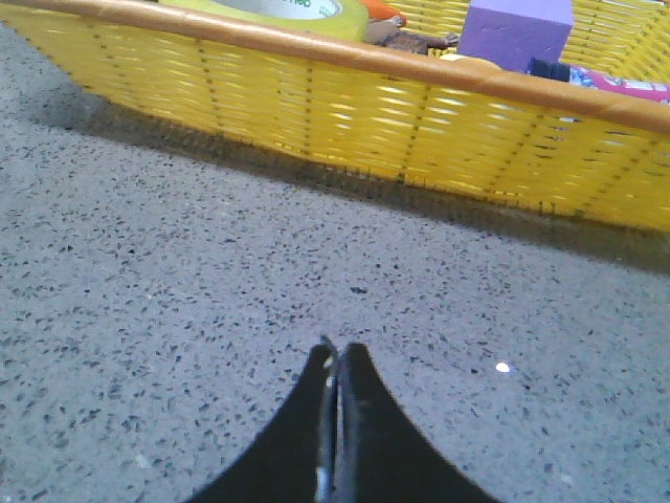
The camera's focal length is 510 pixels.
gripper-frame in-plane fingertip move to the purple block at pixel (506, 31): 10.5 centimetres right, 7.9 centimetres up
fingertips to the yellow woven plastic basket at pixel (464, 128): 5.1 centimetres right, 4.0 centimetres up, 11.1 centimetres forward
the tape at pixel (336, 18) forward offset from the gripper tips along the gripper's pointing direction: 19.8 centimetres
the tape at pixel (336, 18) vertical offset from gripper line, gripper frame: 8.5 centimetres up
